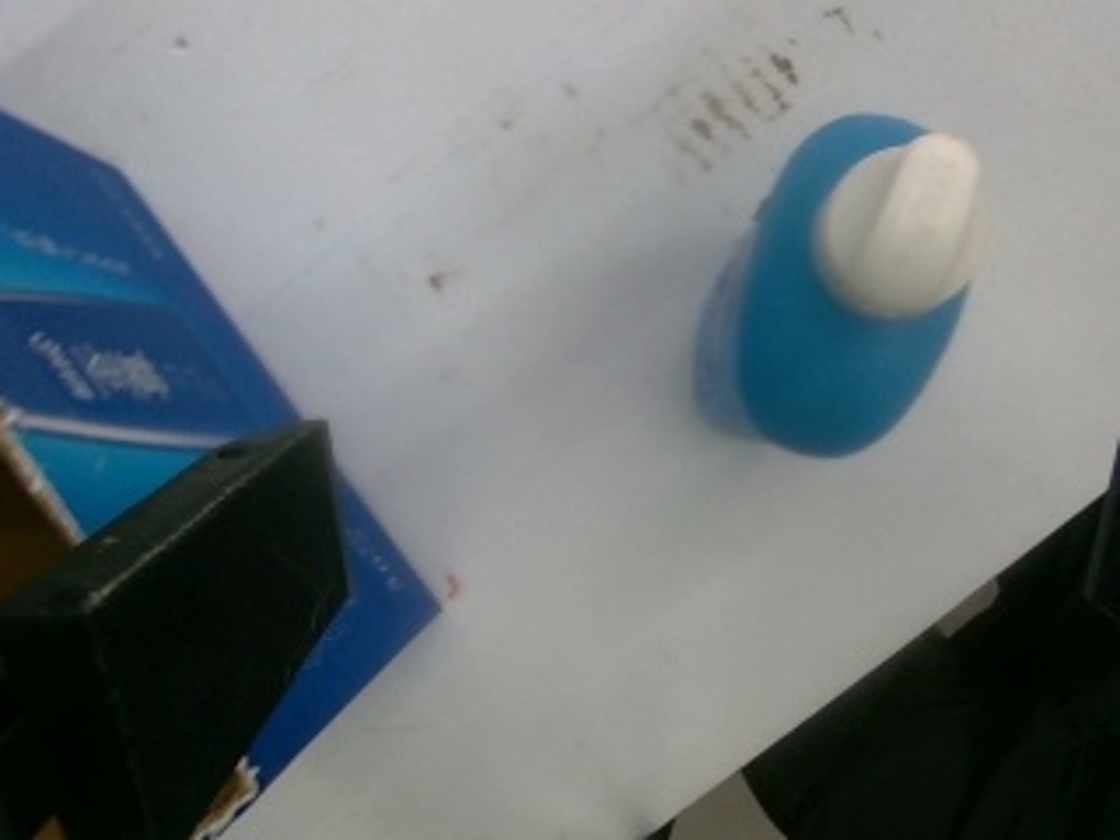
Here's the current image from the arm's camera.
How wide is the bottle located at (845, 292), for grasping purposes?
5.1 centimeters.

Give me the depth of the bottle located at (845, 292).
15.6 centimeters.

